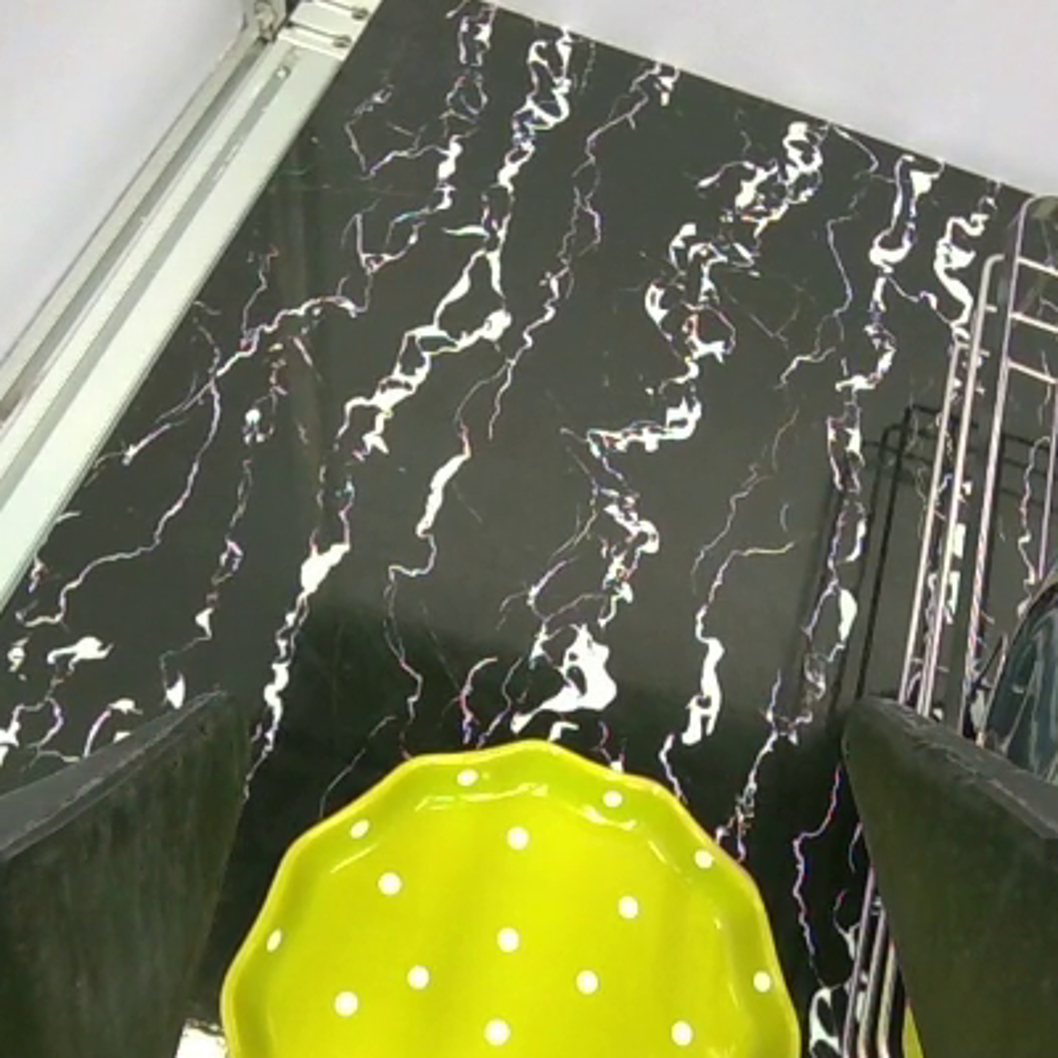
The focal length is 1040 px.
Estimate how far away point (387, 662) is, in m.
0.435
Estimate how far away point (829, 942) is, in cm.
41.4
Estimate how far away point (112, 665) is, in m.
0.415
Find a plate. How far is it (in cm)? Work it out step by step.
Location: (506, 1022)
Edge pixels: (226, 979), (781, 979)
Span in pixels = 781 - 226 = 555 px
Physical span ≈ 19.3 cm
Depth = focal length · physical span / span in pixels = 1040 · 19.3 / 555 = 36.2 cm
